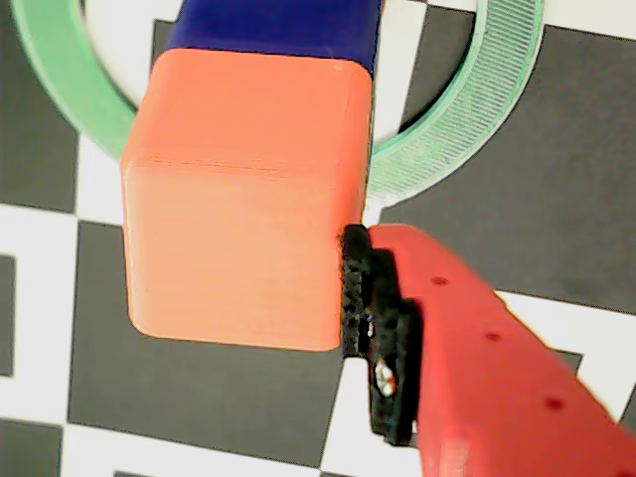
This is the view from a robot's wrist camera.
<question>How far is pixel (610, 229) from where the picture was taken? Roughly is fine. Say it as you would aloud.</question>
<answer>Eleven centimetres</answer>
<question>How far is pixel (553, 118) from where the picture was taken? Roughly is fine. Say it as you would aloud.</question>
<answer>Ten centimetres</answer>
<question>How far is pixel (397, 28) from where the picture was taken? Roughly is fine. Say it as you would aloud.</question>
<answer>Ten centimetres</answer>
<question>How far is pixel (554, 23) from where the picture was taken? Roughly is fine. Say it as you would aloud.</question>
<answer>Nine centimetres</answer>
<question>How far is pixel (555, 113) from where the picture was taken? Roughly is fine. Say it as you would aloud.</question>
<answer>Ten centimetres</answer>
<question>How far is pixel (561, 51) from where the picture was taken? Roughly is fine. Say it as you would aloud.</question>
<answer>Nine centimetres</answer>
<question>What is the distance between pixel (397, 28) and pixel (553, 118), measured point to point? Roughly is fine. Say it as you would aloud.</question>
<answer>Three centimetres</answer>
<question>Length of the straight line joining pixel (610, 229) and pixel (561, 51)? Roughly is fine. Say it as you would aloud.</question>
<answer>Three centimetres</answer>
